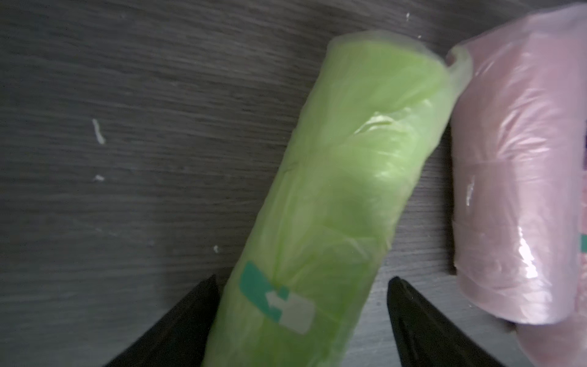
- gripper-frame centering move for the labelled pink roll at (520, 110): right: 3.7in, up: 2.8in
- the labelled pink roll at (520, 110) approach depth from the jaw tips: 1.1in
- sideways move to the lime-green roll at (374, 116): right: 0.9in
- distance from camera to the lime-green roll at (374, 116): 2.6in
